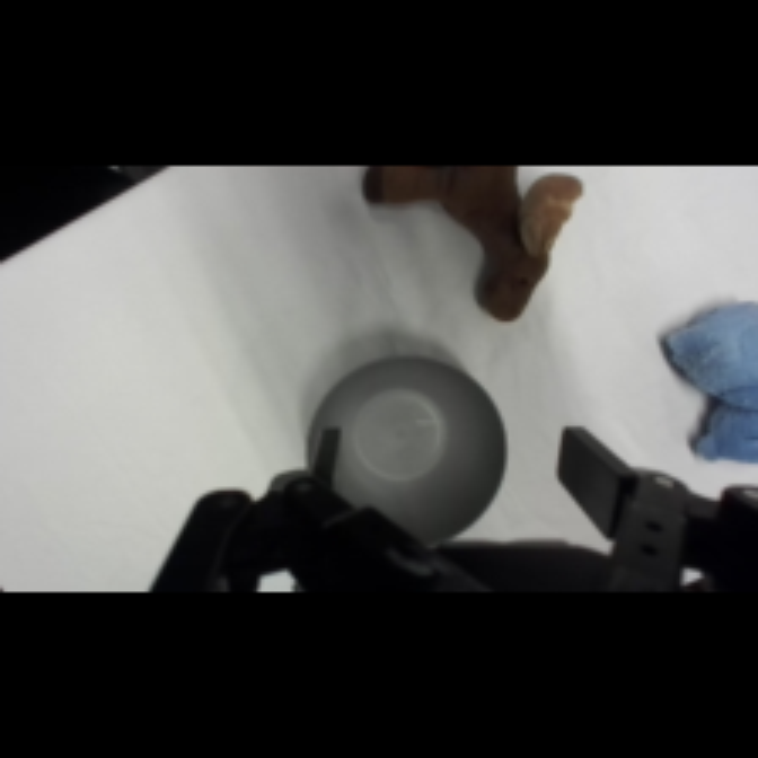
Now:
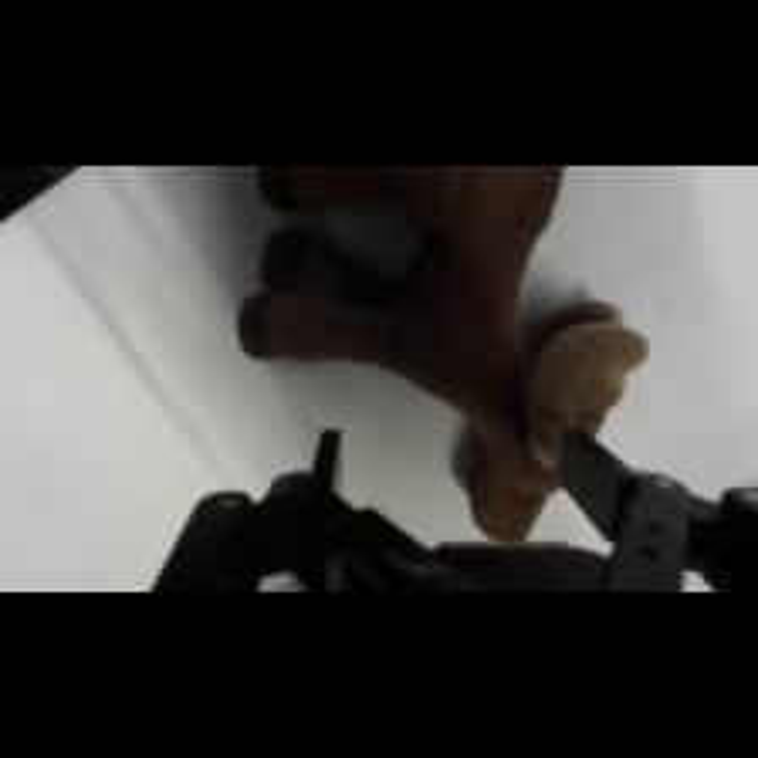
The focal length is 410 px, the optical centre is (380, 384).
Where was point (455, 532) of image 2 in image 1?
[472, 341]
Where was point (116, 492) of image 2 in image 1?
[272, 295]
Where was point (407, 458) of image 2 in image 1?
[445, 286]
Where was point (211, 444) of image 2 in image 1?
[332, 268]
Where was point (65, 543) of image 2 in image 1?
[235, 327]
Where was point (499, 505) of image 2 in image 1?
[499, 293]
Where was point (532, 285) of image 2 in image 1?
[521, 184]
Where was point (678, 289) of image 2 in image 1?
[604, 191]
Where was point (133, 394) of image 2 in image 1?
[294, 232]
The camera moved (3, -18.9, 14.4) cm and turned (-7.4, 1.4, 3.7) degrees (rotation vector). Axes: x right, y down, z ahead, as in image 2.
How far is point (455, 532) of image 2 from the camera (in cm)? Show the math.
Match in image 1: (472, 341)
Lens distortion: small
With the camera's turn undone = (472, 341) rotated by (7.4, -1.4, -3.7) degrees = (459, 281)
Shift in y = 281 - 532 = -251 px
Pixels from centre = 281 - 384 = -103 px
Depth = (focal length × move down - pixels from centre × move ahead) / shift = (410 × (-18.9) - (-103) × 14.4) / (-251) = (-7749 - (-1483.2)) / (-251) = -6265.8 / (-251) = 25.0 cm
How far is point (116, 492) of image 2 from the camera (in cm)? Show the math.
Match in image 1: (272, 295)
Lens distortion: small
With the camera's turn undone = (272, 295) rotated by (7.4, -1.4, -3.7) degrees = (249, 245)
Shift in y = 245 - 492 = -247 px
Pixels from centre = 245 - 384 = -139 px
Depth = (focal length × move down - pixels from centre × move ahead) / shift = (410 × (-18.9) - (-139) × 14.4) / (-247) = (-7749 - (-2001.6)) / (-247) = -5747.4 / (-247) = 23.3 cm
